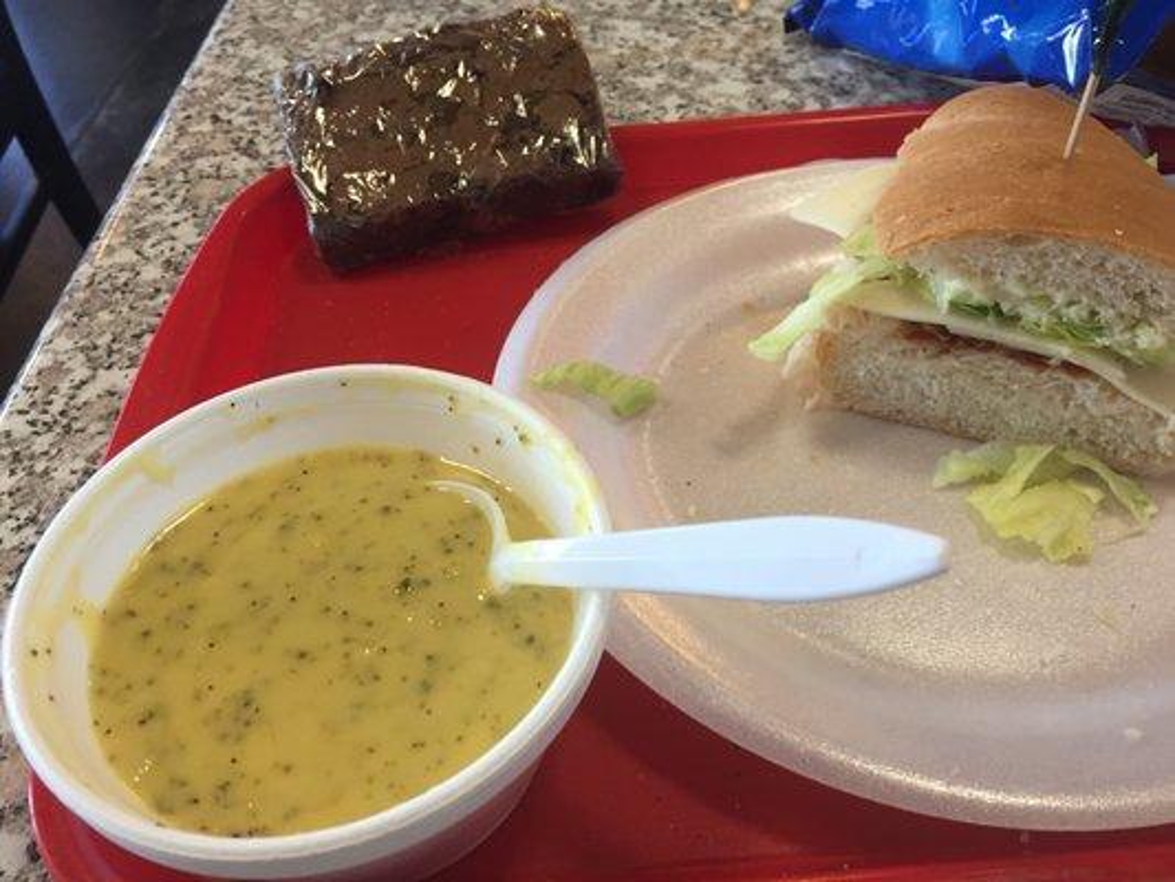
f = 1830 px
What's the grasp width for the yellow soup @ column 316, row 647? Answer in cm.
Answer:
about 9.8 centimetres
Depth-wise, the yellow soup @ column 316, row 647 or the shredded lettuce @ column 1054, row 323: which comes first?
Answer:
the yellow soup
